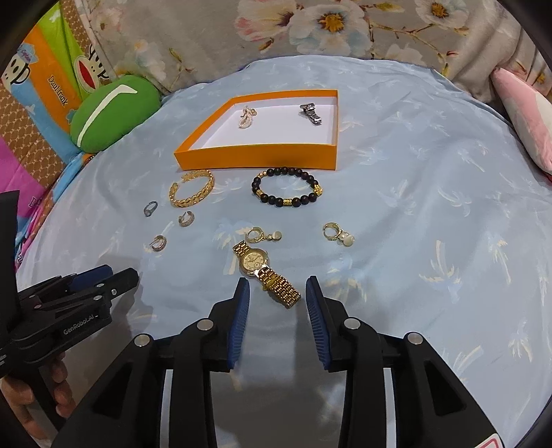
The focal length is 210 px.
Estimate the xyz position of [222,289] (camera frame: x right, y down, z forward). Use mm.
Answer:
(-43, 45, 157)

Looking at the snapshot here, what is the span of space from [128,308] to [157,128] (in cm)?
47.1

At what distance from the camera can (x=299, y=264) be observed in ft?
0.52

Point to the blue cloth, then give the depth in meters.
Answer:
(431, 193), 0.176 meters

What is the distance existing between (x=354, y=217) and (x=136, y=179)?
332 millimetres

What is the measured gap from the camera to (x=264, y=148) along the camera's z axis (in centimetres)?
21.5

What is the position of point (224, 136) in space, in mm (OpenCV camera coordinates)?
(-84, -152, 311)

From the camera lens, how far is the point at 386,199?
0.598 feet

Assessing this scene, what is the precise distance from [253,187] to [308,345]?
0.15m

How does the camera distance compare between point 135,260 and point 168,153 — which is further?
point 168,153

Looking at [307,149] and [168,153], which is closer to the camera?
[307,149]

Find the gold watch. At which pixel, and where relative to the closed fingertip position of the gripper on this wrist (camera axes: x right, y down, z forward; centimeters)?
(264, 269), offset (-1.1, -0.9, 2.9)

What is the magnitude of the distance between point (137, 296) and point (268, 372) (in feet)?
0.45

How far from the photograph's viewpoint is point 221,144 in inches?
11.73

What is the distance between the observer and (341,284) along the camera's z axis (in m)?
0.14

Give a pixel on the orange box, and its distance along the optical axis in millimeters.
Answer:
(257, 155), 226 millimeters

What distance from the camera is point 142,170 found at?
0.31 meters

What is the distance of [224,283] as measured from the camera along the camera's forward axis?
16.0 centimetres

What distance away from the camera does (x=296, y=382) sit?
0.355ft

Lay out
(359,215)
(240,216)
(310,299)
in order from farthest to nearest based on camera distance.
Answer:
(240,216) > (359,215) > (310,299)

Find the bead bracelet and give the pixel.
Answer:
(287, 191)

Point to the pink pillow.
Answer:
[524, 119]
